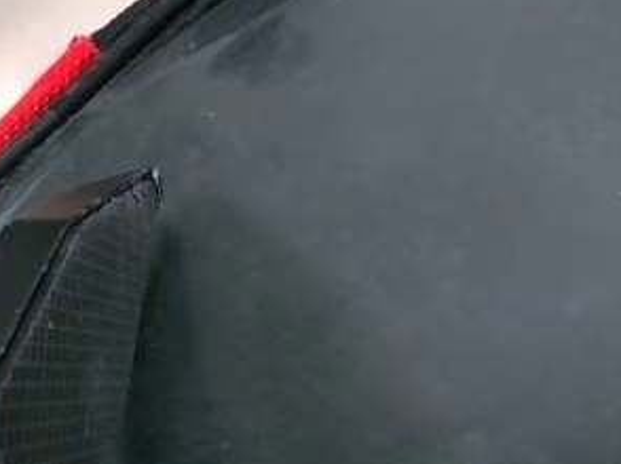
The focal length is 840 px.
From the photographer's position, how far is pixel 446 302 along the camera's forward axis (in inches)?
3.98

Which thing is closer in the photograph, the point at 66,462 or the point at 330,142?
the point at 66,462

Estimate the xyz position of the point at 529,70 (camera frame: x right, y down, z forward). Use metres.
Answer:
(0.031, -0.023, 0.113)

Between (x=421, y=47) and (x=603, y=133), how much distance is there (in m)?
0.028

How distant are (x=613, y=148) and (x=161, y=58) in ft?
0.213

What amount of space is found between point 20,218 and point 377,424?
0.045 meters

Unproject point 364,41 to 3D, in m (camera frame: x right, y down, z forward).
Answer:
(0.008, -0.028, 0.117)

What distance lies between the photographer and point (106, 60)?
4.62 inches

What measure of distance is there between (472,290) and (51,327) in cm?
5.1

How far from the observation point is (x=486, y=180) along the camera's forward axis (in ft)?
0.354

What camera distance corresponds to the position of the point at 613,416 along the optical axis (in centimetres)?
9.4

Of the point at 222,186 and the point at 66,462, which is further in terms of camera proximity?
the point at 222,186

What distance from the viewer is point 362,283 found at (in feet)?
0.338

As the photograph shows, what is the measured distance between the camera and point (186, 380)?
0.329 feet

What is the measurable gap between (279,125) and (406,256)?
2.6 cm

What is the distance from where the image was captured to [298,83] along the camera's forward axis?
0.377 ft

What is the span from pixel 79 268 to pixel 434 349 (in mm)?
43

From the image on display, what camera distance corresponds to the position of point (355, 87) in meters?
0.115

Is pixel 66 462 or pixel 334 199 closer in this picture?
pixel 66 462

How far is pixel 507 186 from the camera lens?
107 millimetres

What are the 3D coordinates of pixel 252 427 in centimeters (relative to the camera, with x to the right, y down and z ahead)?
(-0.6, 2.2, 9.7)
